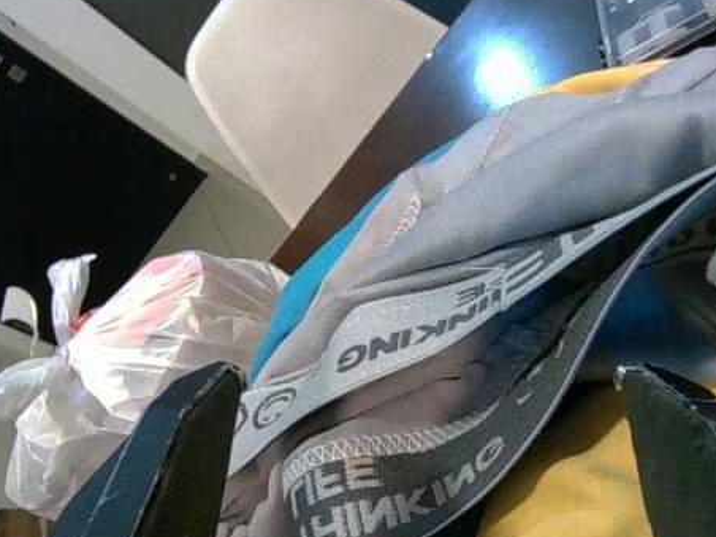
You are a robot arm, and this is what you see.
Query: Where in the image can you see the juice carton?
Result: No juice carton in view, so I can't say.
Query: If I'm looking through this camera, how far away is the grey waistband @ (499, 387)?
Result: 15.7 cm
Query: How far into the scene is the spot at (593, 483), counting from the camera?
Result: 12.7 cm
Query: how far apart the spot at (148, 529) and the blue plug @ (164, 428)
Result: I'd need a view that shows the blue plug, and this one doesn't.
